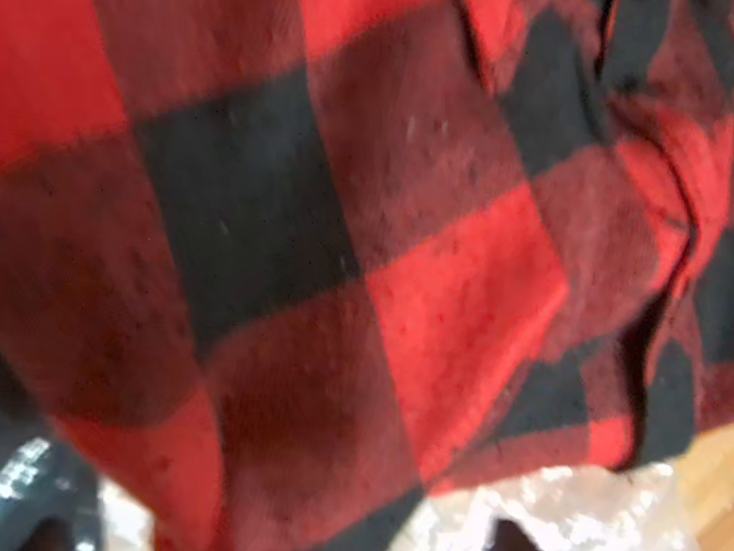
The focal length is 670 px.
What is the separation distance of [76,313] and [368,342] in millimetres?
51

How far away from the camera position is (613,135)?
0.163 m

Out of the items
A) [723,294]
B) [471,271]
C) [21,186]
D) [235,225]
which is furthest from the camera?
[723,294]

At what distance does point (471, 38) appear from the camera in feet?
0.422

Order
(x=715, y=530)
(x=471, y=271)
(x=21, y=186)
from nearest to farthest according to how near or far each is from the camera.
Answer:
(x=21, y=186)
(x=471, y=271)
(x=715, y=530)

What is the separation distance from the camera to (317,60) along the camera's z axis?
11.4 centimetres

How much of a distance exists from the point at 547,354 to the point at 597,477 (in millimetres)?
98

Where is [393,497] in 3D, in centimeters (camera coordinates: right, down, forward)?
(0.4, 3.7, 13.1)

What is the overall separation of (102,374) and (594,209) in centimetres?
10.8

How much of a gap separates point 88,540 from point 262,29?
4.19 inches

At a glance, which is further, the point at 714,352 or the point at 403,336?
the point at 714,352

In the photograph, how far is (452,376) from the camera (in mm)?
132

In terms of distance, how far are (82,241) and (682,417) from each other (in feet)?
0.551

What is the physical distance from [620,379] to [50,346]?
14.4 centimetres

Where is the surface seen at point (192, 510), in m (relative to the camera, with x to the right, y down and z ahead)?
(-0.029, 0.035, 0.109)

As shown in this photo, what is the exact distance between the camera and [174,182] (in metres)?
0.104

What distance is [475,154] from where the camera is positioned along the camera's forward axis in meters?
0.130

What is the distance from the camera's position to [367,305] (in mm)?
121

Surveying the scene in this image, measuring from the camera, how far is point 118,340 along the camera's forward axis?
101 mm

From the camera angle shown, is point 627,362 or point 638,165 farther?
point 627,362

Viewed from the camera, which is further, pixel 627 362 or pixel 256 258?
pixel 627 362

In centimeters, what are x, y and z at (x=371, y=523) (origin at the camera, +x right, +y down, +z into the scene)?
(0.0, 4.2, 13.0)

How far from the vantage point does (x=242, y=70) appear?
107 mm
